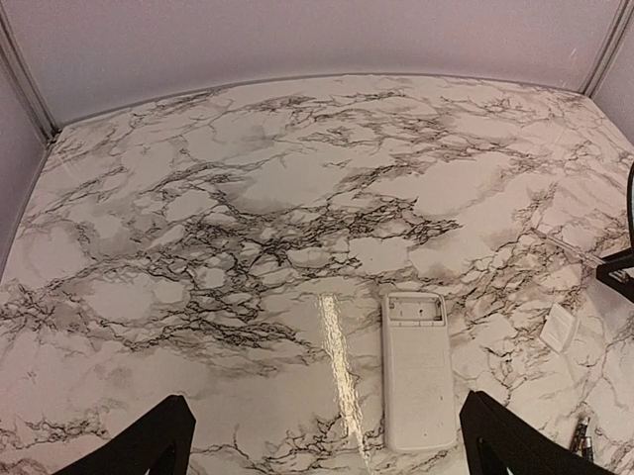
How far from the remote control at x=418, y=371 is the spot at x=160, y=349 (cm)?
21.2
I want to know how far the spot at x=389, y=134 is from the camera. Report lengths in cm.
41.6
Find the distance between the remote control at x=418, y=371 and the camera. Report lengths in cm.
23.5
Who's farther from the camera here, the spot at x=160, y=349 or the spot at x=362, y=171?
spot at x=362, y=171
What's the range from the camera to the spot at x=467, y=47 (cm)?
50.6
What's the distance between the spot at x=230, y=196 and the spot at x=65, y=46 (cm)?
40.7
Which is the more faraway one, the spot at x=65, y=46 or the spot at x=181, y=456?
spot at x=65, y=46
